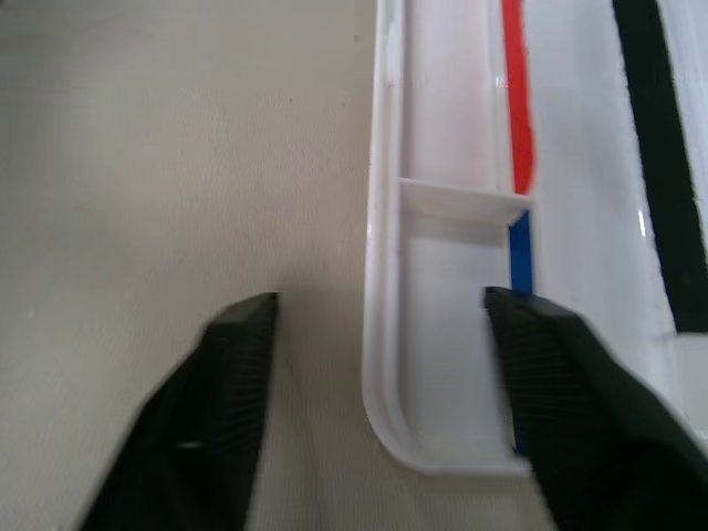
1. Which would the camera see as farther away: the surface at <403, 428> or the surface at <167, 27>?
surface at <167, 27>
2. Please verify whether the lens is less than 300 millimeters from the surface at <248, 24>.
Yes
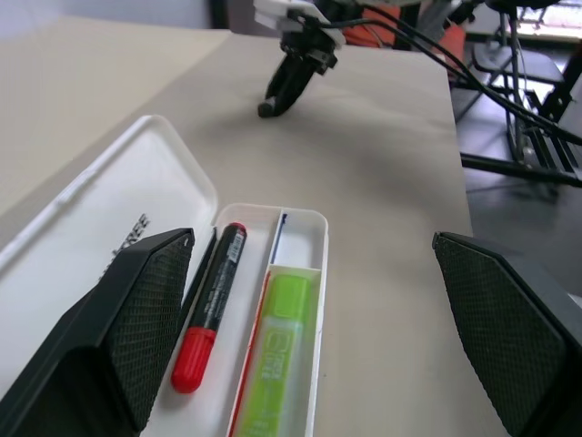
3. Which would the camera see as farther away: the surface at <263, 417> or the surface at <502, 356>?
surface at <263, 417>
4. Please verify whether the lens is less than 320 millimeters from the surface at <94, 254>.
Yes
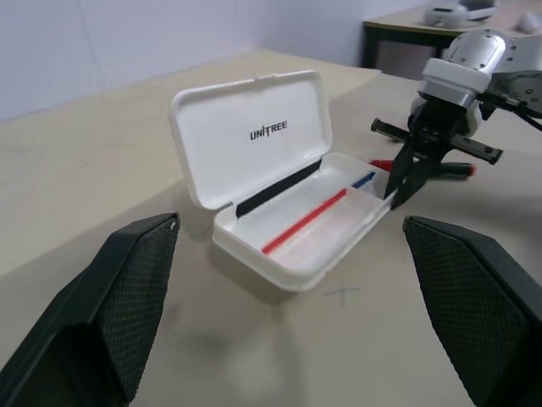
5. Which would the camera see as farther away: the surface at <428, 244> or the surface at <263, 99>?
surface at <263, 99>
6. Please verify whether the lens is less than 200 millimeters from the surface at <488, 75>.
No
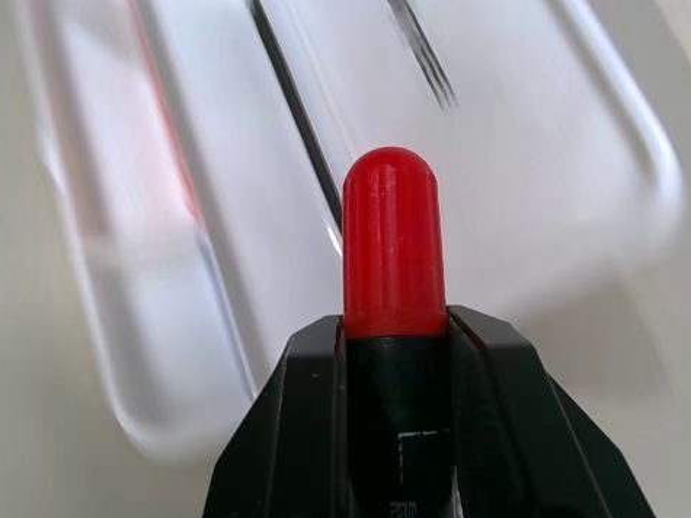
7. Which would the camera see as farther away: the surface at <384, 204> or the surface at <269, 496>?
surface at <384, 204>
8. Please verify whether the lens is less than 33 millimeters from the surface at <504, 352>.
No
